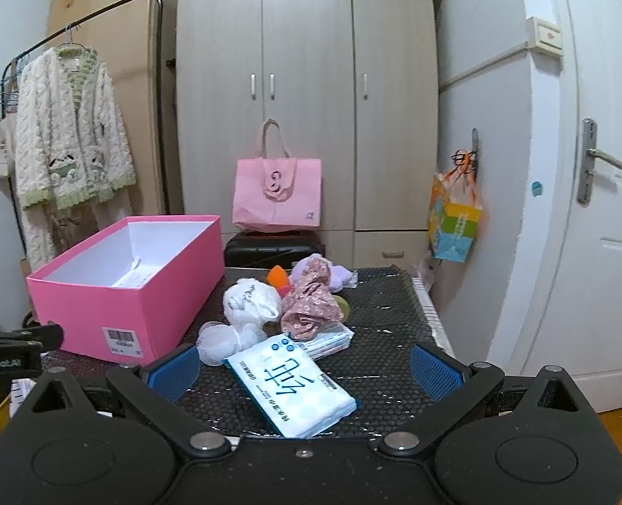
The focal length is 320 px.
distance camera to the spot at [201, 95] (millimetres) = 1140
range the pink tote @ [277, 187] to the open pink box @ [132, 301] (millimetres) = 921
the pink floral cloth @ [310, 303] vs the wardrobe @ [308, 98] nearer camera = pink floral cloth
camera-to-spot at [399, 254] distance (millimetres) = 1419
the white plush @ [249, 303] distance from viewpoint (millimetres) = 384
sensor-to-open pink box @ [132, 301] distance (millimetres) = 301
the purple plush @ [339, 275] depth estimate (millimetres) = 515
